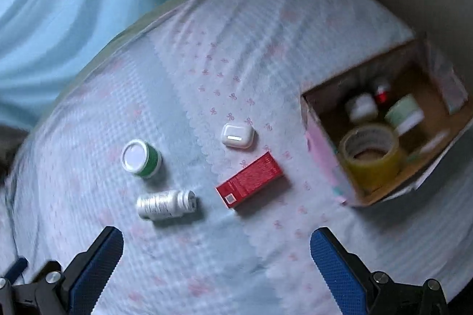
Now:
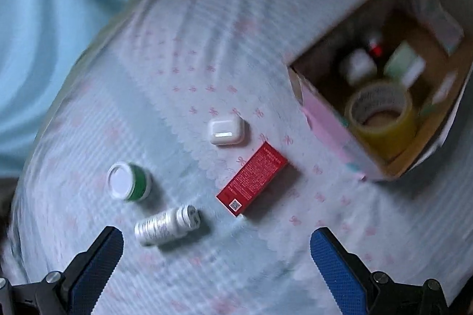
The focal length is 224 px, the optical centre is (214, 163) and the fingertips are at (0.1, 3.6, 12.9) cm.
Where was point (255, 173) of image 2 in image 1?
[253, 176]
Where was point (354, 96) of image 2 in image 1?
[351, 132]
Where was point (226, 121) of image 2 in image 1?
[239, 127]
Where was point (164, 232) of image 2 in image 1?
[163, 209]
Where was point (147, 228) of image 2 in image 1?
[149, 202]
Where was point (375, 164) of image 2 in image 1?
[354, 192]
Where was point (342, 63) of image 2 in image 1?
[348, 102]
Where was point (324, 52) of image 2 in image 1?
[335, 90]
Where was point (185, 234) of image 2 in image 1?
[181, 215]
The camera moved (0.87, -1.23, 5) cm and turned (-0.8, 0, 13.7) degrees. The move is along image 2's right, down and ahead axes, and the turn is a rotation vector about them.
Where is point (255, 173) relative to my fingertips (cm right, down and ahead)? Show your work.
Same point in image 1: (253, 176)
Lens distortion: small
Corrected for the turn = (253, 176) rotated by (0.8, 0, -13.7) degrees = (255, 163)
Parallax in y = 163 - 173 = -10 px
Pixels from centre = 163 - 163 = 0 px
Depth = (focal length · move down - pixels from centre · move ahead) / parallax = (224 · (-1.23) - 0 · 5) / (-10) = (-275.52 - 0) / (-10) = -275.52 / (-10) = 27.6 cm
Right of the camera = (x - centre x) · depth / focal length = (255 - 214) · 27.6 / 224 = 5.1 cm
Down from the camera = (y - centre y) · depth / focal length = (173 - 163) · 27.6 / 224 = 1.2 cm
Offset = (right, down, depth) - fingertips = (5.1, 1.2, 27.6) - (0.1, 3.6, 12.9) = (5.0, -2.4, 14.7) cm
Is that point where the fingertips would close? no
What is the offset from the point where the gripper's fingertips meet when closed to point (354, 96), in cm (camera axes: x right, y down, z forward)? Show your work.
Same point in image 1: (351, 132)
Lens distortion: too large to triangulate
Estimated depth ≈ 23.9 cm
Right of the camera ≈ 17.9 cm
Down from the camera ≈ -8.6 cm
Offset = (right, down, depth) - fingertips = (17.9, -8.6, 23.9) - (0.1, 3.6, 12.9) = (17.8, -12.2, 11.0) cm
Is that point where the fingertips would close? no
